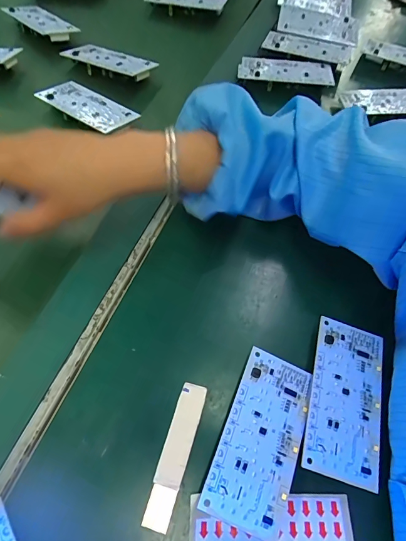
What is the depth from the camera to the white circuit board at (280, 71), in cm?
45.8
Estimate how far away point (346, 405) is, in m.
0.267
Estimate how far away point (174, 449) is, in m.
0.259
